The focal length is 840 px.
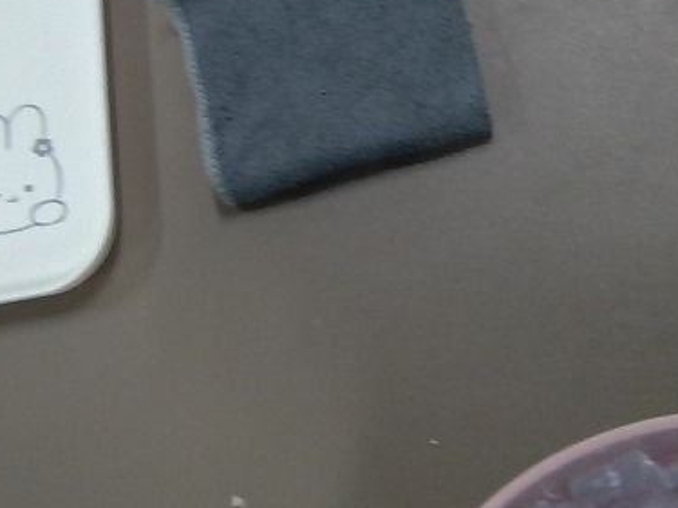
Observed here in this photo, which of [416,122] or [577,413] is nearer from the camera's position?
[577,413]

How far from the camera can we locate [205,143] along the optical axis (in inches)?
14.42

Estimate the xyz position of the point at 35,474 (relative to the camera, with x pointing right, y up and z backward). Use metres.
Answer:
(-0.133, -0.097, -0.369)

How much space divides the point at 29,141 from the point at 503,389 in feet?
0.83

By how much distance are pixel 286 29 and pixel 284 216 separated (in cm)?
8.4

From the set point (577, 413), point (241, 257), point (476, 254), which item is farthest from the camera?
point (241, 257)

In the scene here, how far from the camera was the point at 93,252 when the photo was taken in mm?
376

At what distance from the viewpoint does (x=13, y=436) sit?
376mm

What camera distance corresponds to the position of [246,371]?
0.35 meters

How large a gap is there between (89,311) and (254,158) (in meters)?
0.10

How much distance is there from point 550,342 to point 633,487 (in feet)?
0.31

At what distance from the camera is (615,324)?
31.9 centimetres

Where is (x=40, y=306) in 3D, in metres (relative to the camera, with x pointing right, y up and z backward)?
(-0.137, -0.024, -0.387)

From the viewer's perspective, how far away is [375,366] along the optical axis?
0.34 meters

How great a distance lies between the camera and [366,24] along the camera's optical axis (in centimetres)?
36.6

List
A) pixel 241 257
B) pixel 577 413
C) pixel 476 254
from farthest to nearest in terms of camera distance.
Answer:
pixel 241 257 > pixel 476 254 > pixel 577 413

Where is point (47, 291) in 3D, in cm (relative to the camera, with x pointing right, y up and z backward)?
(-13.0, -1.7, -37.6)

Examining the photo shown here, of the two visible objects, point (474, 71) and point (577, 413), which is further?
point (474, 71)

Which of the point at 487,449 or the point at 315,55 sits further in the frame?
the point at 315,55

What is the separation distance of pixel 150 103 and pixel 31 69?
0.227 ft

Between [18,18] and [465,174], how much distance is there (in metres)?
0.24

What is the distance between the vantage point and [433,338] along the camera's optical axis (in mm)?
337

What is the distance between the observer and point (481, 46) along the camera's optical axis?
36.0cm
